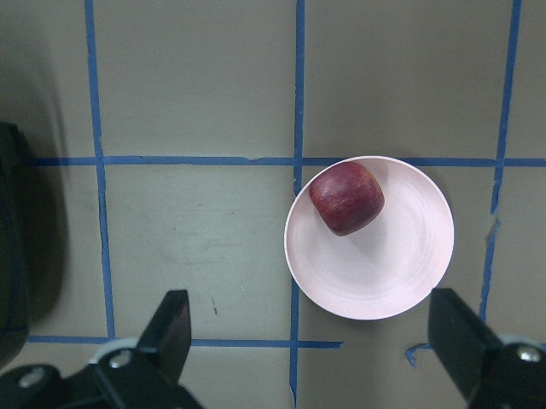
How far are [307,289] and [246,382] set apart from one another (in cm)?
16.5

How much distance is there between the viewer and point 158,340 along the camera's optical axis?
111mm

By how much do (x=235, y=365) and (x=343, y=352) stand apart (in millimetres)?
142

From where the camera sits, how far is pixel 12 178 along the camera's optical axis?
0.486 metres

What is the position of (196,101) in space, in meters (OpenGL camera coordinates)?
(-0.097, 0.118, -0.466)

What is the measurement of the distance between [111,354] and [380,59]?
438mm

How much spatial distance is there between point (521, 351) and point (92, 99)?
48.8cm

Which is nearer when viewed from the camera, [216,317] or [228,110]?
[228,110]

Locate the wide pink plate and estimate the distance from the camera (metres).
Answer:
(392,272), 0.492 metres

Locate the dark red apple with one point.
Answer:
(346, 198)

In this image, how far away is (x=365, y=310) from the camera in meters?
0.484

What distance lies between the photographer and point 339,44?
453 millimetres

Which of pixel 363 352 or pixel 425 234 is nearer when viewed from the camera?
pixel 425 234

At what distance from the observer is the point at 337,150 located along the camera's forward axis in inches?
18.66

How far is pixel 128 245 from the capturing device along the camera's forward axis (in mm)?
498

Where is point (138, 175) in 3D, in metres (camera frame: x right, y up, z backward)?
(-0.171, 0.034, -0.482)

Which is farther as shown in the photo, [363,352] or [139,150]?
[363,352]

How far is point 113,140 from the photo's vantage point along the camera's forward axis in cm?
47.5

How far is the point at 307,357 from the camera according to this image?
52.3 cm
